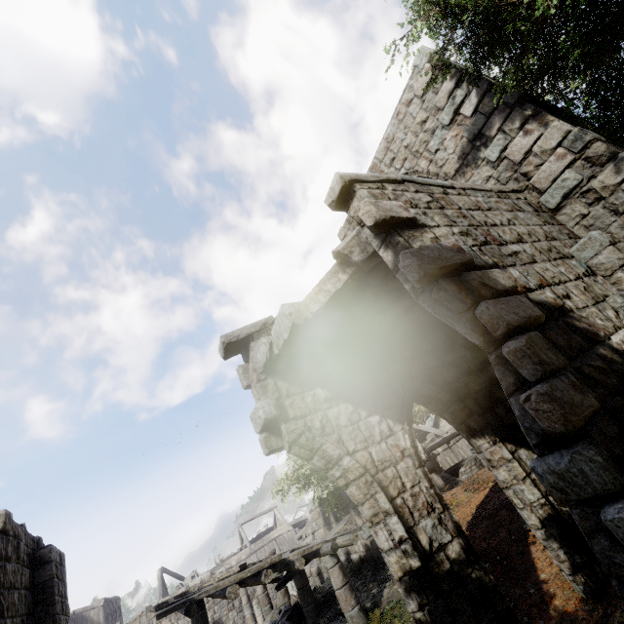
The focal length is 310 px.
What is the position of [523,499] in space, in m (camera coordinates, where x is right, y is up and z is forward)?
(3.80, -3.38, 5.61)

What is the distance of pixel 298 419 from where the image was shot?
16.9 ft

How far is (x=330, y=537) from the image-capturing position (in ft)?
33.7

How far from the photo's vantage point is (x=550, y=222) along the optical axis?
584 cm

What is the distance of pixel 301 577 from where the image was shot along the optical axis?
37.6 feet

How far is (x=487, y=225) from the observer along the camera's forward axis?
184 inches

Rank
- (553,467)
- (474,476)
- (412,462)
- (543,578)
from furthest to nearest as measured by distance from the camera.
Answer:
(474,476), (543,578), (412,462), (553,467)

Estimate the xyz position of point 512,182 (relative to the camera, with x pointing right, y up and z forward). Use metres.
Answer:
(4.37, 2.82, 6.80)

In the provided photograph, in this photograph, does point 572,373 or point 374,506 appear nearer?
point 572,373

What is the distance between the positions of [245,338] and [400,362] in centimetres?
333

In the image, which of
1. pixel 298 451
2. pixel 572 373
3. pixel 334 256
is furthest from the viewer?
pixel 298 451

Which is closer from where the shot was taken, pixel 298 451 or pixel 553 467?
pixel 553 467

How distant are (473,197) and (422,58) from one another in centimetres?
537

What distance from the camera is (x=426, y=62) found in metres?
8.05

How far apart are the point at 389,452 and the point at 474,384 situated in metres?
3.00

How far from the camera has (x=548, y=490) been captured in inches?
96.5

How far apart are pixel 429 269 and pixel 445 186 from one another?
2867 mm

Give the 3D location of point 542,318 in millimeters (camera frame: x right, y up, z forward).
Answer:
(2328, -64, 3150)

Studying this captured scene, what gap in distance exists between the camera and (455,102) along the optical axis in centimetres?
751

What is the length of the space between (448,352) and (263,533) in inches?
1789

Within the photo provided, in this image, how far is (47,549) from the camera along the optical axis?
7.62 metres

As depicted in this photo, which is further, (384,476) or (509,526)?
(509,526)

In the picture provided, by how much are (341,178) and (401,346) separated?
4.23 meters
